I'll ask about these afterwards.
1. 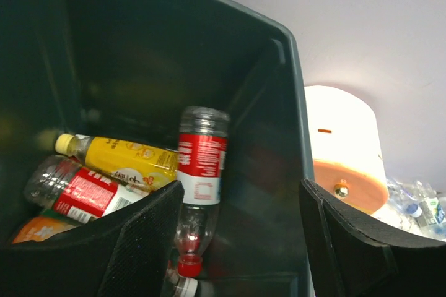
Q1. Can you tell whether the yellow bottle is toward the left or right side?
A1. left

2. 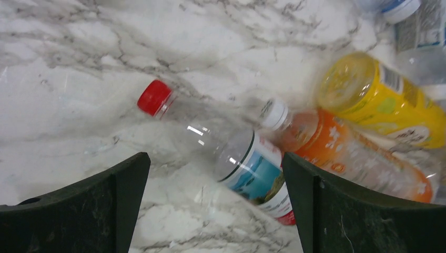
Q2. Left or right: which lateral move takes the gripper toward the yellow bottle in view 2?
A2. right

